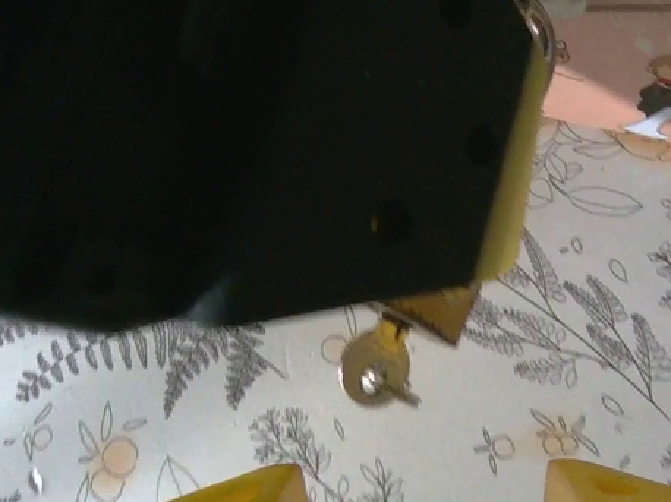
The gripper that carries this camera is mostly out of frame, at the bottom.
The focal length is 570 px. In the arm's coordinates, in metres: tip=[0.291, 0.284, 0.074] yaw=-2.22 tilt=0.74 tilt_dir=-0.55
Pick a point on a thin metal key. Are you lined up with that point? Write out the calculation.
Thin metal key: pixel (377, 362)
Spot straight below the gripper: (443, 475)
Error right in the picture ≈ -0.009 m
Error up in the picture ≈ 0.022 m
Picture right, in the arm's axes = (cos(yaw), sin(yaw)) = (cos(-2.22), sin(-2.22)) = (-0.605, -0.797)
Picture up, in the arm's axes = (-sin(yaw), cos(yaw)) = (0.797, -0.605)
Move = error right × picture right + error up × picture up = -0.009 × (-0.605, -0.797) + 0.022 × (0.797, -0.605) = (0.023, -0.006) m
New position = tip + move = (0.291, 0.284) + (0.023, -0.006) = (0.314, 0.278) m
Length of the move = √(0.023² + (-0.006)²) = 0.024 m
Lined up (within 0.02 m)? 0.024 ≥ 0.02, so no
